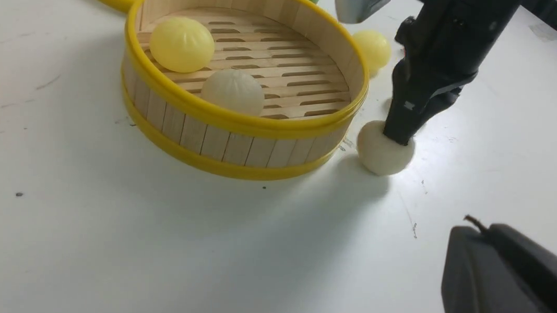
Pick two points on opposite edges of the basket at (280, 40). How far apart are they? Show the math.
Actual span ≈ 19.9 cm
Edges: (124, 55), (363, 101)
Span in the image = √((363 − 124)² + (101 − 55)²) = 243 px
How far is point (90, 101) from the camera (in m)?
0.402
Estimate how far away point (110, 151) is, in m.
0.374
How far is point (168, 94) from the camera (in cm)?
35.3
